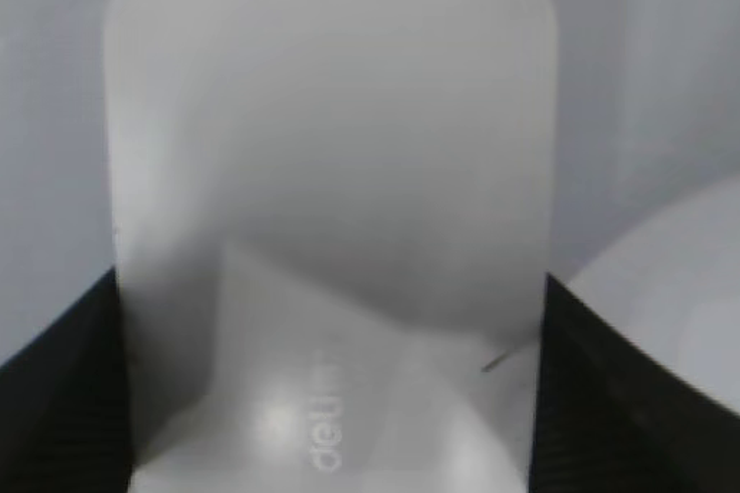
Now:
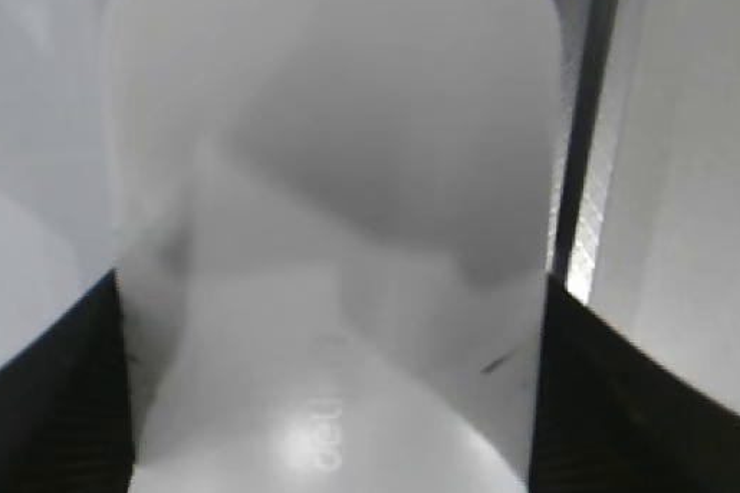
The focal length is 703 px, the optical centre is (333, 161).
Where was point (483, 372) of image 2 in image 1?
moved
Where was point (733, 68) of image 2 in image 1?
out of view
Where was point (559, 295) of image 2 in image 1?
on the gripper
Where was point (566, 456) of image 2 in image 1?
on the gripper
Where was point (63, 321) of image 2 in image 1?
on the gripper
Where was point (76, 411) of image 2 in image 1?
on the gripper
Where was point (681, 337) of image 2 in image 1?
out of view
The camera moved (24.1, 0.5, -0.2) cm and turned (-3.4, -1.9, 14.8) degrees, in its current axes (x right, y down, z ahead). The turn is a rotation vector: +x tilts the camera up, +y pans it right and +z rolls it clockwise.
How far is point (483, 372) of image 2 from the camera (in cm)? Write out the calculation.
Match in image 1: it moved, so can't triangulate
Estimated depth ≈ 10.0 cm
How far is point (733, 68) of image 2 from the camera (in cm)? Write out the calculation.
Match in image 1: out of view, so can't triangulate
Estimated depth ≈ 12.7 cm
